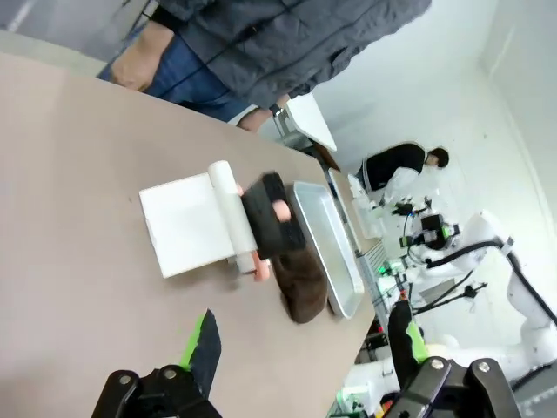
<question>closer one? point (523,92) / point (370,379)</question>
<answer>Point (370,379)</answer>
<question>closer one? point (316,400) / point (183,237)</question>
<answer>Point (183,237)</answer>
<question>closer one? point (429,64) / point (111,197)</question>
<answer>Point (111,197)</answer>
<question>Could you tell me how far apart point (429,64) and point (183,237) really are?</question>
<answer>358.2 cm</answer>
<question>Distance between point (190,101) and point (316,400) please</question>
<answer>63.7 cm</answer>
